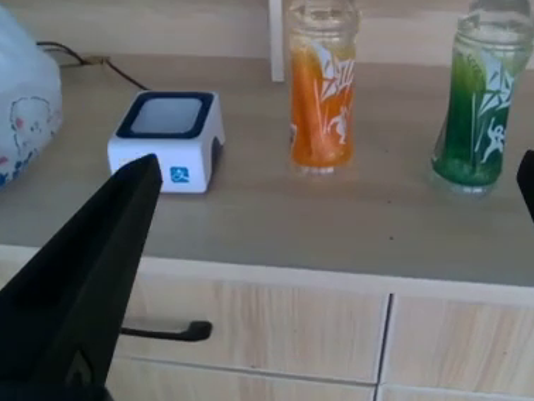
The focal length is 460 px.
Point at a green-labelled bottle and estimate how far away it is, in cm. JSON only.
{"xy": [489, 75], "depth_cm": 33.3}
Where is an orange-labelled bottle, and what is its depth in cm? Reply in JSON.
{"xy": [322, 65], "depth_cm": 34.1}
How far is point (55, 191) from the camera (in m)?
0.435
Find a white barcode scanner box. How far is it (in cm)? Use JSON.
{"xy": [167, 139], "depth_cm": 37.8}
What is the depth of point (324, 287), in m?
0.360
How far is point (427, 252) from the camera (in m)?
0.369
